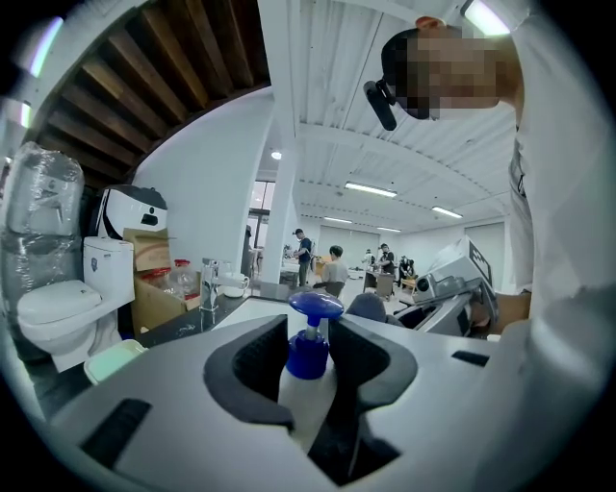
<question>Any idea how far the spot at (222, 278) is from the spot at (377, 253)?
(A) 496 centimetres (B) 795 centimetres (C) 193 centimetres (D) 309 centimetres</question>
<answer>A</answer>
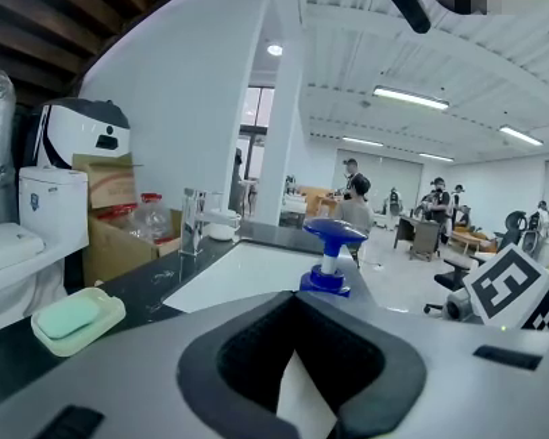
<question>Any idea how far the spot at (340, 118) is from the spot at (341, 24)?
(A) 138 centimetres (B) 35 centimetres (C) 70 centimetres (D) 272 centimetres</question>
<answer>D</answer>
